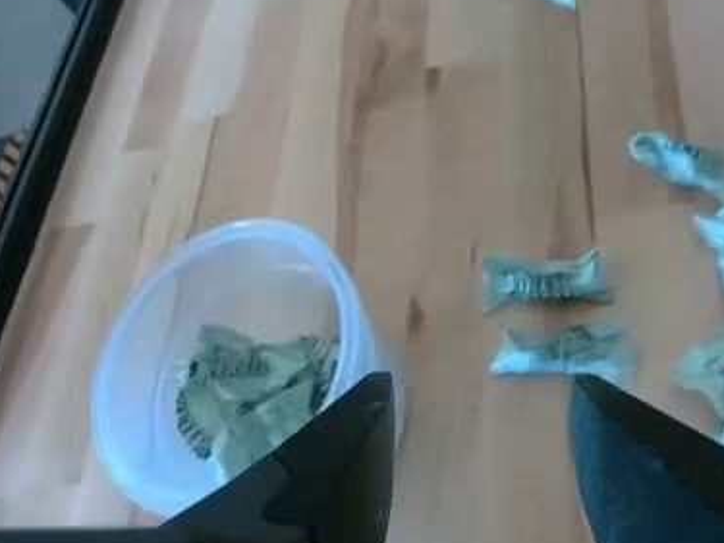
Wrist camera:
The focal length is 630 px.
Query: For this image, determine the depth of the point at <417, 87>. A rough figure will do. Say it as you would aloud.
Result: Thirty-five centimetres.
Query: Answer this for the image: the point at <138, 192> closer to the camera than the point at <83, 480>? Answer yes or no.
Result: No.
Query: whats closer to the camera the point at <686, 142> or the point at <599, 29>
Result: The point at <686, 142>.
